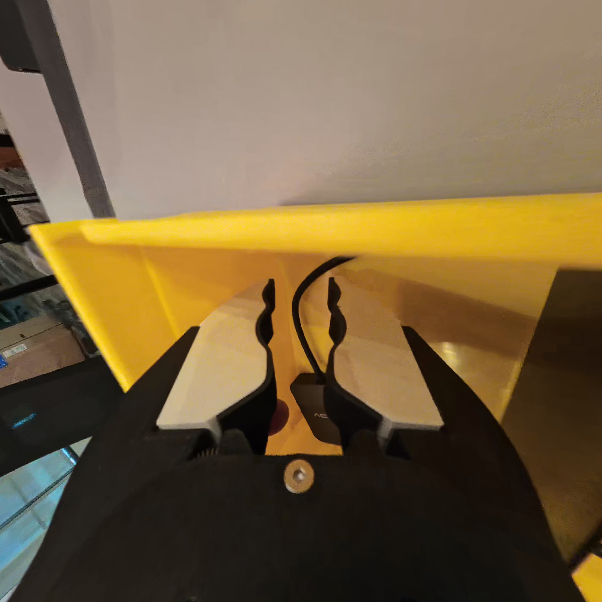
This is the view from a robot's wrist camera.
farther one between the surface at (x=44, y=54) and the surface at (x=224, y=351):
surface at (x=44, y=54)
true distance the surface at (x=224, y=351) to the surface at (x=117, y=24) (inches):
8.5
distance from camera to the surface at (x=16, y=447) (inches):
28.2
closer: the surface at (x=198, y=135) or the surface at (x=57, y=230):
surface at (x=57, y=230)
